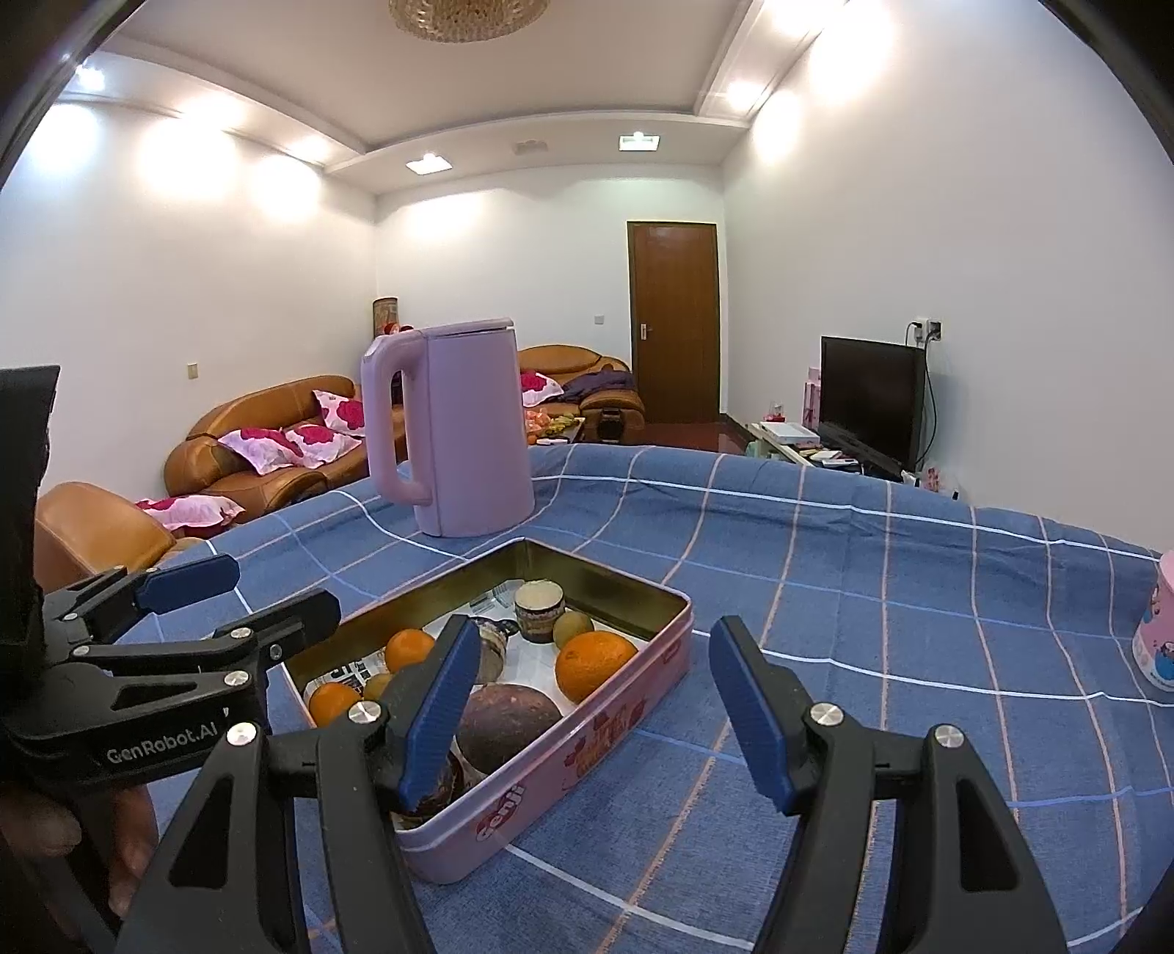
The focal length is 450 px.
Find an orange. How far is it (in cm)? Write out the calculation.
Position in the image: (588, 660)
Opposite edges: (558, 685), (617, 634)
Size in pixels = sqrt((617 - 558)^2 + (685 - 634)^2) = 78 px
True size: about 4.2 cm
Distance = focal length * true size / size in pixels = 450 * 4.2 / 78 = 24.2 cm
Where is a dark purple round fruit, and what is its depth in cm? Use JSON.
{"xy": [503, 717], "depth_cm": 17.3}
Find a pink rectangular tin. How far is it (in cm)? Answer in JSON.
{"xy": [495, 809], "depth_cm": 14.1}
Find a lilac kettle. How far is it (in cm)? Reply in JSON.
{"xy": [470, 485], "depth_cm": 43.8}
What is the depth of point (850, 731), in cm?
6.8
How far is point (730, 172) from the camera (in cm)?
319.3
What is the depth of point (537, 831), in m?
0.160
